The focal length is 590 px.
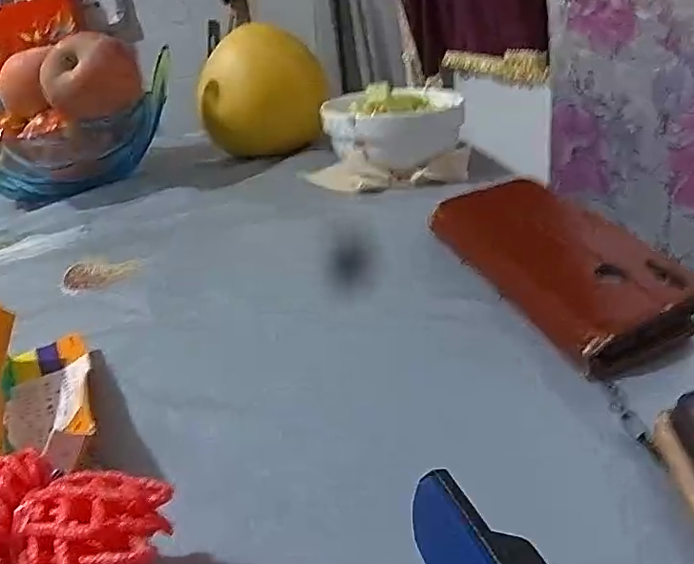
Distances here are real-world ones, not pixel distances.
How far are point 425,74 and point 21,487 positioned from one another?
1.038 m

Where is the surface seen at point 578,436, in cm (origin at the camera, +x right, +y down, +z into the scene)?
(8.4, 5.2, 19.3)

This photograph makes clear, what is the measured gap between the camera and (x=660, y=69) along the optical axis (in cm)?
43.2

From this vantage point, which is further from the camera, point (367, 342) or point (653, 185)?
point (653, 185)

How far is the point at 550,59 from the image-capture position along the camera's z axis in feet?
2.031

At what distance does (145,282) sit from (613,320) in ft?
0.817

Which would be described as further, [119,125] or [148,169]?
[148,169]

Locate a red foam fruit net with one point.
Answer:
[77, 549]

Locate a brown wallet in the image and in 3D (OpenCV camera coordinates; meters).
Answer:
(569, 270), at (0.104, -0.006, 0.260)

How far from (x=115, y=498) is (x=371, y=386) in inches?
4.59

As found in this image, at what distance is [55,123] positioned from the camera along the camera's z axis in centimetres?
45.9

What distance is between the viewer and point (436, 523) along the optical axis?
105 millimetres

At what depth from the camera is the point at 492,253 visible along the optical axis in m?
0.288

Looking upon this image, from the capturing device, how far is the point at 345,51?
2215 mm

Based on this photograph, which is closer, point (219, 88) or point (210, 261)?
point (210, 261)

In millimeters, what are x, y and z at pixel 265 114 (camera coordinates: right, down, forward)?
(-68, -151, 512)

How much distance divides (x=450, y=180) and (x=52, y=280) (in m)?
0.292

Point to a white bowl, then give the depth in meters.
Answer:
(392,129), 0.410 meters

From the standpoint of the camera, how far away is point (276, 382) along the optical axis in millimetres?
232

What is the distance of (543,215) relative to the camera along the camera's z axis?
1.011 feet
